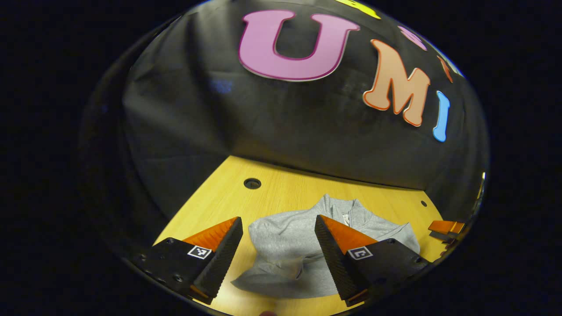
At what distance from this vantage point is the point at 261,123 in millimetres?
377

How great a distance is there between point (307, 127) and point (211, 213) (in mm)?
347

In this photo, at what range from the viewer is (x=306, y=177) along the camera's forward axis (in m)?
0.48

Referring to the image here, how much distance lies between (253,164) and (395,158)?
51.1 centimetres

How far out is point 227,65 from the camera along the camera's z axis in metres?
0.25

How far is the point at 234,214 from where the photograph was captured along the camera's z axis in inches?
11.59

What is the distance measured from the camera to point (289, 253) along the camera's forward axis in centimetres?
20.7

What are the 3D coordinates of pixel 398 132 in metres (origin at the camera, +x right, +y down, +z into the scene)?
(0.369, -0.099, 0.317)

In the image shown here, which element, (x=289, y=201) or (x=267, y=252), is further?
(x=289, y=201)

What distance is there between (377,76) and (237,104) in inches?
15.21

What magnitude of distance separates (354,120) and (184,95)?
469mm

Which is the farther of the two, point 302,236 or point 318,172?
point 318,172

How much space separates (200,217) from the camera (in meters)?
0.26

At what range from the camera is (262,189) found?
1.285 feet

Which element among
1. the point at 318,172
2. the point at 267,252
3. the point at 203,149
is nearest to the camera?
the point at 267,252

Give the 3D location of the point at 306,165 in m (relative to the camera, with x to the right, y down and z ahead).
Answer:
(0.087, 0.021, 0.462)

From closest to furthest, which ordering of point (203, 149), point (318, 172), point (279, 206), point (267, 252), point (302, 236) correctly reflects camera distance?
point (267, 252) → point (302, 236) → point (279, 206) → point (203, 149) → point (318, 172)

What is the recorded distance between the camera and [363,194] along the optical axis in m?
0.43

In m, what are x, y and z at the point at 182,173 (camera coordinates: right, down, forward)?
(-0.348, 0.052, 0.411)

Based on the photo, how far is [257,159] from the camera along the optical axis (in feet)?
1.60

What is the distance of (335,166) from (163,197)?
2.255 feet

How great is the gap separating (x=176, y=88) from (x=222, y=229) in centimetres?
40.9
